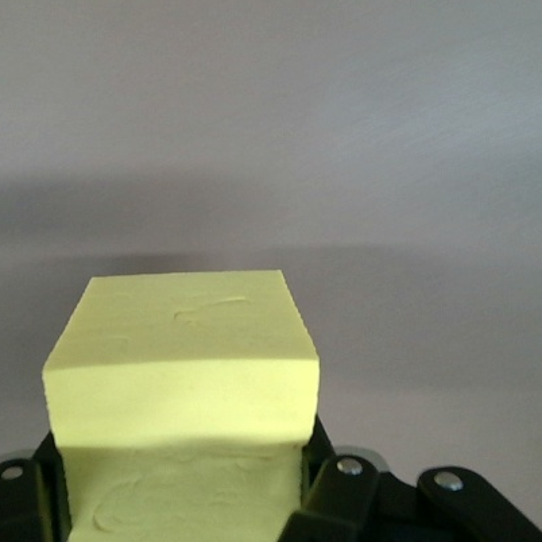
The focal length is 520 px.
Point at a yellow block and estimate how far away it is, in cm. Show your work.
Pixel: (182, 375)
Edge pixels: (49, 409), (314, 409)
Span in the image = 314 − 49 = 265 px
Physical span ≈ 6.0 cm
Depth = focal length × physical span ÷ span in the image = 520 × 6.0 ÷ 265 = 11.8 cm
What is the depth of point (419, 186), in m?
0.250
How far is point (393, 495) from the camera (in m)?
0.109
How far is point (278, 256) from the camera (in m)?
0.257
